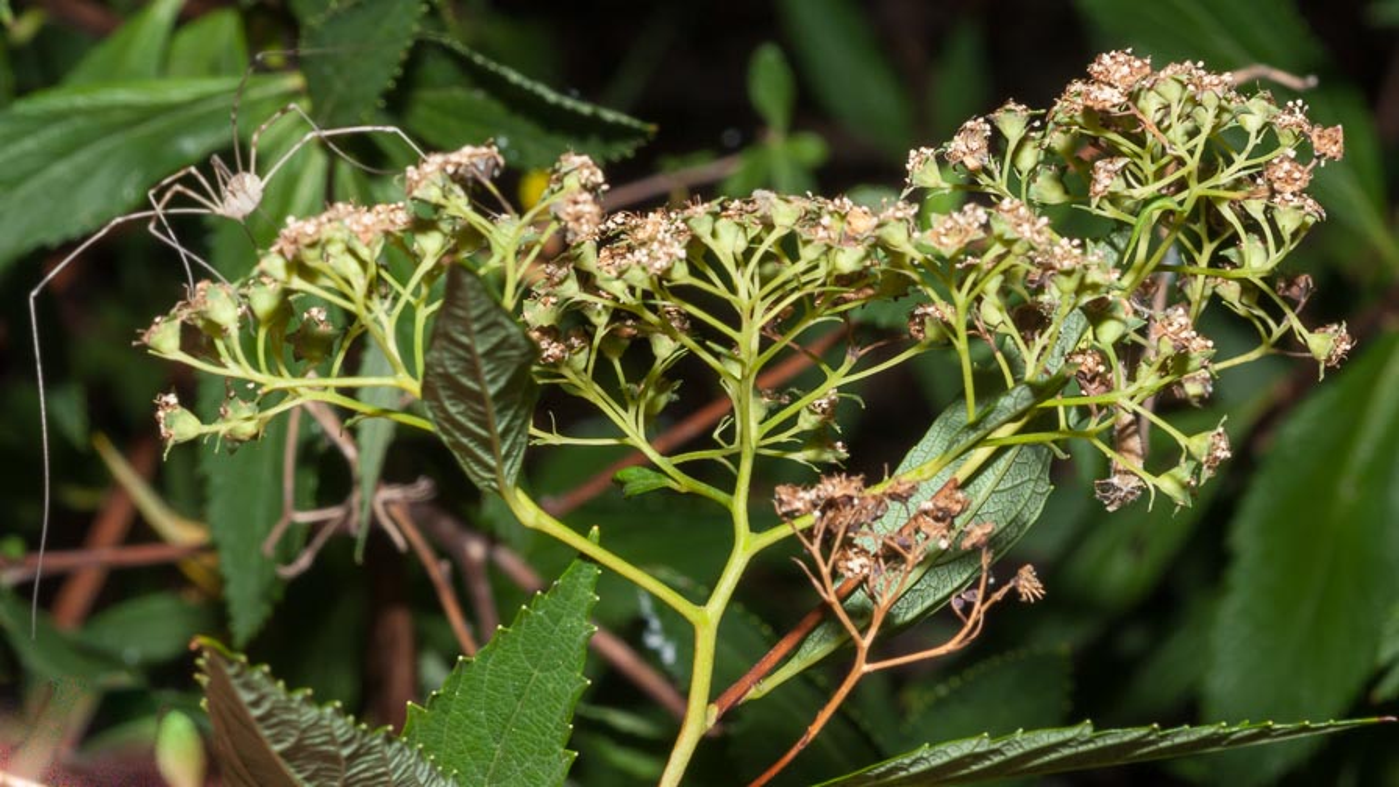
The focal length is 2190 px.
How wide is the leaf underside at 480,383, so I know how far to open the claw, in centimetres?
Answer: 0.8
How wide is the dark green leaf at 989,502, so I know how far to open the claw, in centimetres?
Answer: 1.1
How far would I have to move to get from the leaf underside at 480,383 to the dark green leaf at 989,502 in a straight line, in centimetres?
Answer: 4.8
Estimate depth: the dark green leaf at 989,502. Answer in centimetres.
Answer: 18.7
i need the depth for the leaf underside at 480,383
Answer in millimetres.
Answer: 164
